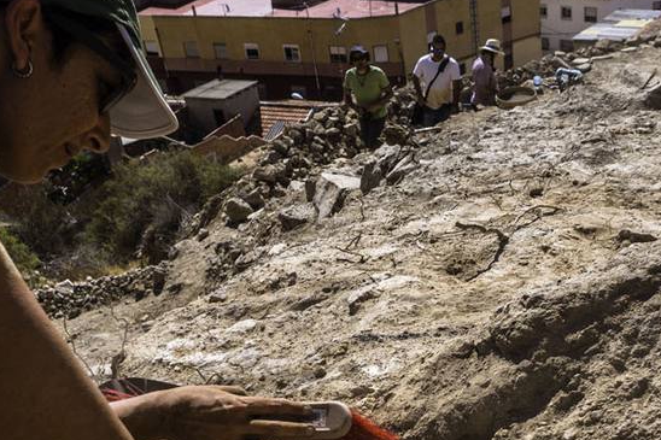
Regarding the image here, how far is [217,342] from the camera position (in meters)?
3.93

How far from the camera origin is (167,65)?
2603cm

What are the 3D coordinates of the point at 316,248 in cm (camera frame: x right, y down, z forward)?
(-7, 18, 492)

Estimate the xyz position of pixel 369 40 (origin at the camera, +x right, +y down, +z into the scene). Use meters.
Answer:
(1.13, -4.69, 22.39)

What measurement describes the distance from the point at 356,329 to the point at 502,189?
1.65 metres

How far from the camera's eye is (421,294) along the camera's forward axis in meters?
3.55

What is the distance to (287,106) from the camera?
73.1ft

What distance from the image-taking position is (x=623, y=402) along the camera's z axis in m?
2.18

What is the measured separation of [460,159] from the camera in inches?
217

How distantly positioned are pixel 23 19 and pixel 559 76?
24.3 feet

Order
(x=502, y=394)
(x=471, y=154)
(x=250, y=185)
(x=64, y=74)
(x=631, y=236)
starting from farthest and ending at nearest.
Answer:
(x=250, y=185) > (x=471, y=154) > (x=631, y=236) > (x=502, y=394) > (x=64, y=74)

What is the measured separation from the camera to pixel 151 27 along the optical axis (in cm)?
2599

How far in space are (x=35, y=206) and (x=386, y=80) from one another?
6030mm

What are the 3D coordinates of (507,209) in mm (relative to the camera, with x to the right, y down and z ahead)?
(945, -56, 4318)

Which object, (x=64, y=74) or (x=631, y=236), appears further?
(x=631, y=236)

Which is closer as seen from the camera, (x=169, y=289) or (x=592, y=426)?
(x=592, y=426)

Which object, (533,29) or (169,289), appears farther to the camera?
(533,29)

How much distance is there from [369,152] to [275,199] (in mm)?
1465

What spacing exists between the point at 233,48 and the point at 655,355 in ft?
77.8

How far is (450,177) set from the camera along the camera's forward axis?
5.23m

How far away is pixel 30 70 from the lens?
1.90m

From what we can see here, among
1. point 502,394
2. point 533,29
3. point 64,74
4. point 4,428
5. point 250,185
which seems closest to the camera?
point 4,428

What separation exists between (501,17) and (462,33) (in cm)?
126
